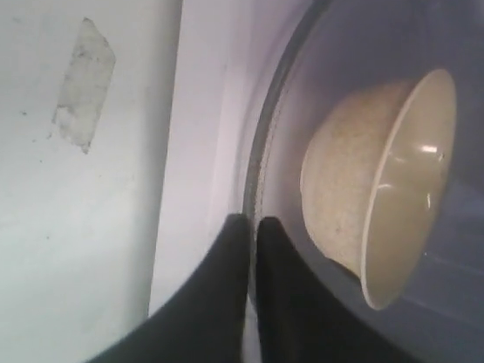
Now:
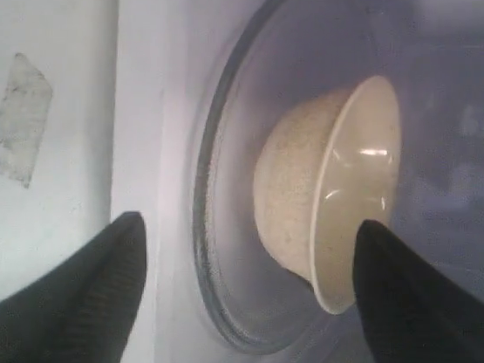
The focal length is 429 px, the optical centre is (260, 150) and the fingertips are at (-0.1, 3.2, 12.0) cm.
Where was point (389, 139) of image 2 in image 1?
[441, 136]
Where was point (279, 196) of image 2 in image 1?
[332, 185]
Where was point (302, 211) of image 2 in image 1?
[355, 203]
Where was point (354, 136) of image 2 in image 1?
[409, 130]
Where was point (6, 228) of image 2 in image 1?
[64, 191]
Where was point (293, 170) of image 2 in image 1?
[349, 160]
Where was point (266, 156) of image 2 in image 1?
[319, 143]
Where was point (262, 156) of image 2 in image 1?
[314, 143]
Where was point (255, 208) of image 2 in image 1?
[303, 195]
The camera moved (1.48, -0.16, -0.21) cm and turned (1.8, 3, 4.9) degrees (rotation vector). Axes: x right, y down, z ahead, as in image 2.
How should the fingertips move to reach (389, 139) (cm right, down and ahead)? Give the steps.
Same point in image 1: (441, 136)
Lens distortion: small
Corrected for the turn = (441, 136) rotated by (-1.8, -3, -4.9) degrees = (414, 135)
Parallax in x = 414 - 389 = 25 px
Pixels from centre = 414 - 260 = 154 px
Depth = (focal length * move right - pixels from centre * move ahead) / parallax = (429 * 1.48 - 154 * (-0.21)) / 25 = (634.92 - (-32.34)) / 25 = 667.26 / 25 = 26.7 cm
Right of the camera = (x - centre x) * depth / focal length = (389 - 260) * 26.7 / 429 = 8.0 cm
Down from the camera = (y - centre y) * depth / focal length = (139 - 150) * 26.7 / 429 = -0.7 cm
From the fingertips = (right, down, depth) - fingertips = (8.0, -0.7, 26.7) - (-0.1, 3.2, 12.0) = (8.1, -3.9, 14.7) cm
Between the fingers? no
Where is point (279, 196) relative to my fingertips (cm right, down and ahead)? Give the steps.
Same point in image 1: (332, 185)
Lens distortion: small
Corrected for the turn = (332, 185) rotated by (-1.8, -3, -4.9) degrees = (313, 193)
Parallax in x = 313 - 279 = 34 px
Pixels from centre = 313 - 260 = 53 px
Depth = (focal length * move right - pixels from centre * move ahead) / parallax = (429 * 1.48 - 53 * (-0.21)) / 34 = (634.92 - (-11.13)) / 34 = 646.05 / 34 = 19.0 cm
Right of the camera = (x - centre x) * depth / focal length = (279 - 260) * 19.0 / 429 = 0.8 cm
Down from the camera = (y - centre y) * depth / focal length = (196 - 150) * 19.0 / 429 = 2.0 cm
From the fingertips = (right, down, depth) - fingertips = (0.8, 2.0, 19.0) - (-0.1, 3.2, 12.0) = (0.9, -1.2, 7.0) cm
Between the fingers? no
